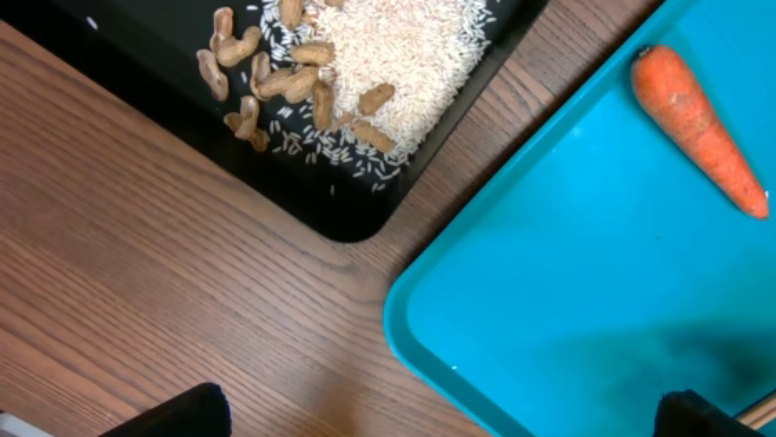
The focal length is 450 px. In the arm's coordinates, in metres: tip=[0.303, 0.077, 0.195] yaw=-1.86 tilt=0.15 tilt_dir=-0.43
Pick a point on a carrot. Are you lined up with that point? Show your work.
Carrot: pixel (670, 94)
Where the gripper would land: (436, 206)
Gap right in the image ~ 0.124 m
Gap up in the image ~ 0.068 m
Image right, in the arm's axes = (cos(yaw), sin(yaw)) = (cos(-1.86), sin(-1.86)) = (-0.285, -0.958)
Image up, in the arm's axes = (-sin(yaw), cos(yaw)) = (0.958, -0.285)
Move = gap right * image right + gap up * image up = 0.124 * (-0.285, -0.958) + 0.068 * (0.958, -0.285) = (0.030, -0.138) m
Goal = tip + move = (0.303, 0.077) + (0.030, -0.138) = (0.333, -0.061) m
Distance to move = sqrt(0.030**2 + (-0.138)**2) = 0.141 m
Lined up (within 0.02 m)? 0.141 >= 0.02, so no
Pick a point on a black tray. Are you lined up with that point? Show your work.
Black tray: pixel (133, 54)
Where the gripper would land: (436, 206)
Gap right in the image ~ -0.173 m
Gap up in the image ~ 0.088 m
Image right, in the arm's axes = (cos(yaw), sin(yaw)) = (cos(-1.86), sin(-1.86)) = (-0.285, -0.958)
Image up, in the arm's axes = (-sin(yaw), cos(yaw)) = (0.958, -0.285)
Move = gap right * image right + gap up * image up = -0.173 * (-0.285, -0.958) + 0.088 * (0.958, -0.285) = (0.134, 0.141) m
Goal = tip + move = (0.303, 0.077) + (0.134, 0.141) = (0.437, 0.218) m
Distance to move = sqrt(0.134**2 + 0.141**2) = 0.195 m
Lined up (within 0.02 m)? 0.195 >= 0.02, so no
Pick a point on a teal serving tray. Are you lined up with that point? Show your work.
Teal serving tray: pixel (599, 295)
Where the gripper would land: (436, 206)
Gap right in the image ~ 0.112 m
Gap up in the image ~ -0.061 m
Image right, in the arm's axes = (cos(yaw), sin(yaw)) = (cos(-1.86), sin(-1.86)) = (-0.285, -0.958)
Image up, in the arm's axes = (-sin(yaw), cos(yaw)) = (0.958, -0.285)
Move = gap right * image right + gap up * image up = 0.112 * (-0.285, -0.958) + (-0.061) * (0.958, -0.285) = (-0.090, -0.090) m
Goal = tip + move = (0.303, 0.077) + (-0.090, -0.090) = (0.213, -0.013) m
Distance to move = sqrt((-0.090)**2 + (-0.090)**2) = 0.127 m
Lined up (within 0.02 m)? 0.127 >= 0.02, so no
